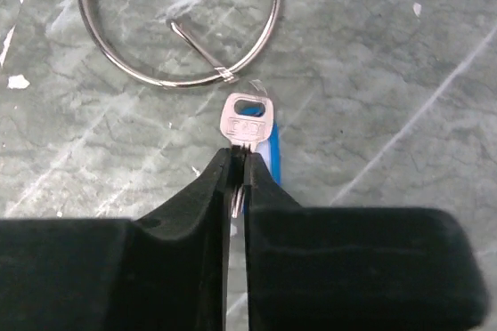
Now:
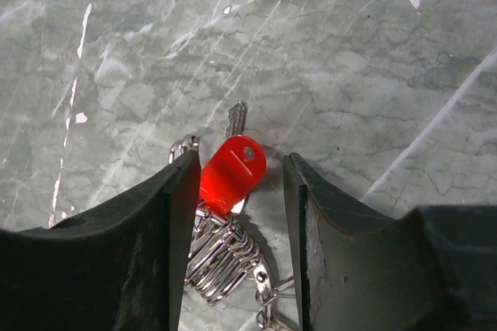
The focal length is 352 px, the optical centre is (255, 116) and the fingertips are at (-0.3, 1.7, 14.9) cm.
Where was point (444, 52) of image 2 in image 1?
[432, 56]
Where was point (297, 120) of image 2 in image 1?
[306, 103]
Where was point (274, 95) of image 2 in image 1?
[286, 77]
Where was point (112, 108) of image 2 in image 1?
[73, 73]
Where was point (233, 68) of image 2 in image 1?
[244, 45]
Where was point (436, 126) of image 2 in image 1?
[421, 116]
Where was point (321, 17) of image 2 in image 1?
[338, 8]
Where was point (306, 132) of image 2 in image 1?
[314, 115]
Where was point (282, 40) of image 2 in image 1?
[299, 23]
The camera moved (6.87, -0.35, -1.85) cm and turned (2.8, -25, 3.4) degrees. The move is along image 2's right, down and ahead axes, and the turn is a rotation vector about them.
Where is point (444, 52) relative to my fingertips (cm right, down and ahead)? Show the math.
Same point in image 1: (432, 56)
Lens distortion: small
Without the rotation = (432, 56) rotated by (-2.8, 25, -3.4) degrees = (690, 31)
Parallax in x = 690 - 444 = 246 px
Pixels from centre = 690 - 255 = 435 px
Depth = (focal length * move right - pixels from centre * move ahead) / parallax = (352 * 6.87 - 435 * (-1.85)) / 246 = (2418.24 - (-804.75)) / 246 = 3222.99 / 246 = 13.1 cm
Right of the camera = (x - centre x) * depth / focal length = (444 - 255) * 13.1 / 352 = 7.0 cm
Down from the camera = (y - centre y) * depth / focal length = (52 - 116) * 13.1 / 352 = -2.4 cm
From the fingertips = (right, down, depth) - fingertips = (7.0, -2.4, 13.1) - (-0.3, 1.7, 14.9) = (7.3, -4.1, -1.8) cm
Would closing now pinch that exact spot? no
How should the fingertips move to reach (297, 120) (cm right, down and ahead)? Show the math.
Same point in image 1: (306, 103)
Lens distortion: small
Without the rotation = (306, 103) rotated by (-2.8, 25, -3.4) degrees = (485, 111)
Parallax in x = 485 - 297 = 188 px
Pixels from centre = 485 - 255 = 230 px
Depth = (focal length * move right - pixels from centre * move ahead) / parallax = (352 * 6.87 - 230 * (-1.85)) / 188 = (2418.24 - (-425.5)) / 188 = 2843.74 / 188 = 15.1 cm
Right of the camera = (x - centre x) * depth / focal length = (297 - 255) * 15.1 / 352 = 1.8 cm
Down from the camera = (y - centre y) * depth / focal length = (120 - 116) * 15.1 / 352 = 0.2 cm
From the fingertips = (right, down, depth) - fingertips = (1.8, 0.2, 15.1) - (-0.3, 1.7, 14.9) = (2.1, -1.5, 0.2) cm
Would closing now pinch that exact spot? maybe
